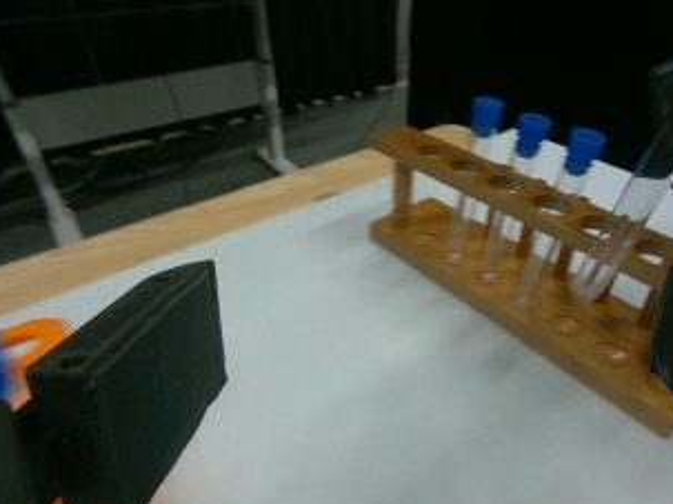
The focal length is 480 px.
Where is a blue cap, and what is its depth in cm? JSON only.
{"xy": [585, 138], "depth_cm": 24.0}
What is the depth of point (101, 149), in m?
1.852
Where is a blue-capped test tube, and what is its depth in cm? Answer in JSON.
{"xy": [487, 105], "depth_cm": 27.3}
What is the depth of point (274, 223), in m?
0.400
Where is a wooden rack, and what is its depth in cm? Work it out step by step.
Location: (591, 338)
Edge pixels: (499, 323), (583, 198)
Size in the image = √((583 - 499)² + (323 - 198)²) = 151 px
Real size ≈ 9.0 cm
Distance from the camera = focal length · real size / size in the image = 480 · 9.0 / 151 = 28.6 cm
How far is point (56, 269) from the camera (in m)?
0.376
